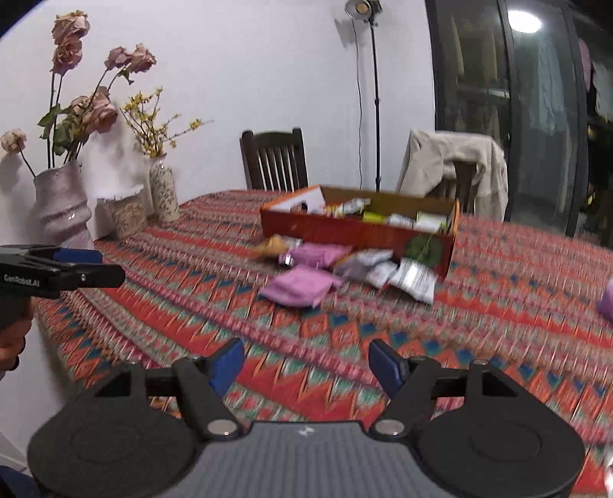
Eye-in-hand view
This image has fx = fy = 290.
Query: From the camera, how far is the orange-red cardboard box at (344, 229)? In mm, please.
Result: 420 millimeters
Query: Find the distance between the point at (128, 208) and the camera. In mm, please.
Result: 610 millimeters
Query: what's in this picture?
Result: a table with a red patterned cloth, holding an open box, some packets and vases of flowers, with black gripper parts in the foreground.
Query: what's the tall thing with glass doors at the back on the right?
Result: a wardrobe with clothes inside
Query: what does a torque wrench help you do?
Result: it lets you tighten a bolt or nut to a set tightness.
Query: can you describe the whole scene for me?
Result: a long table covered in a red patterned cloth fills most of the view, with an open box and several packets on it and vases of flowers off to the left. behind it are dark wooden chairs, a lamp on a stand and a tall glass-doored wardrobe against a white wall. black gripper fingers with blue tips reach in from the bottom, and a hand holds another black device at the left edge.
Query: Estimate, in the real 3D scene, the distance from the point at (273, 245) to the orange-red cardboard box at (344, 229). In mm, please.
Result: 110 millimeters
